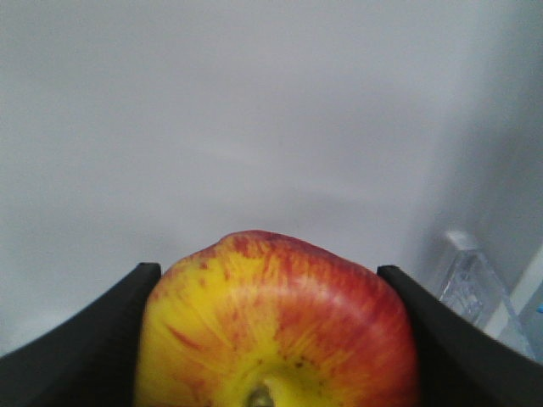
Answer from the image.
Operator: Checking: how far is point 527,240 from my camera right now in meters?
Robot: approx. 0.154 meters
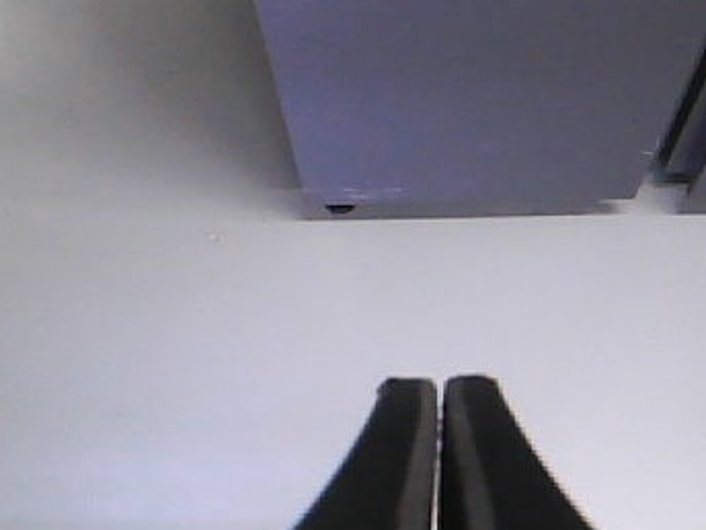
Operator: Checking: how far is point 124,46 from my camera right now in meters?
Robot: approx. 1.268 meters
